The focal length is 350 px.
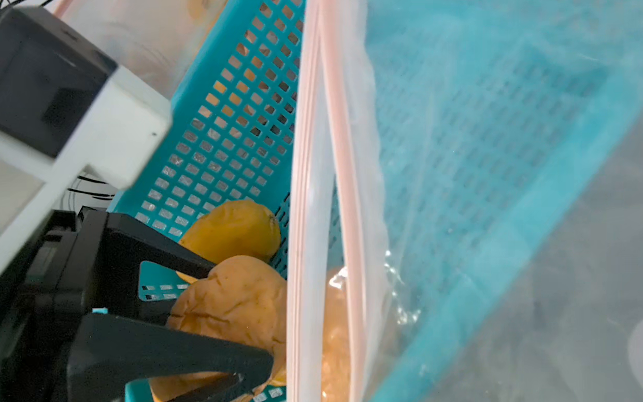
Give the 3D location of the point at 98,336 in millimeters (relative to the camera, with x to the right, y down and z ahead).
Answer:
(-72, 42, 116)

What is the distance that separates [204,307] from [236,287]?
0.060 ft

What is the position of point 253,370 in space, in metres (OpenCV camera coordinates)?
(-0.030, 0.071, 0.153)

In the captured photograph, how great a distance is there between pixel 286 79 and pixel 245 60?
3.7 cm

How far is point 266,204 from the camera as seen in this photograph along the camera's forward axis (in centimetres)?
33.4

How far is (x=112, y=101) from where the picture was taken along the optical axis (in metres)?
0.114

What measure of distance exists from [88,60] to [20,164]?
35 millimetres

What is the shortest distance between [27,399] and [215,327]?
0.244 feet

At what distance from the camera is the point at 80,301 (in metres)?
0.131

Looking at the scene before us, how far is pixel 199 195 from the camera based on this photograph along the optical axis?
0.307 meters

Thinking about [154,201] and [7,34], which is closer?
[7,34]

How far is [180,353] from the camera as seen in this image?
0.130 meters

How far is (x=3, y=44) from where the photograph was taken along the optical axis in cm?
10.3

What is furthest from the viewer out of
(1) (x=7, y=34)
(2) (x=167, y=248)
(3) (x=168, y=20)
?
(3) (x=168, y=20)

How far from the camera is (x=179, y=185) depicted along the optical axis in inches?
11.71

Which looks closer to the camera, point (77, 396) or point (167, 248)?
point (77, 396)

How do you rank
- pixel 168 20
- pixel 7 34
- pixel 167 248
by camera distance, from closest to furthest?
pixel 7 34
pixel 167 248
pixel 168 20

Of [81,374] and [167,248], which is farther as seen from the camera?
[167,248]

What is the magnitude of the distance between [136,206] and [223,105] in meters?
0.102

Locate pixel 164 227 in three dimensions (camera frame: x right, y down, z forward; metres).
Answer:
(-0.131, 0.023, 0.305)

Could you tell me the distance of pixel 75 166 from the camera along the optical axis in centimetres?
11.5

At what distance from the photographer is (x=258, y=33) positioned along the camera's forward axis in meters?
0.282
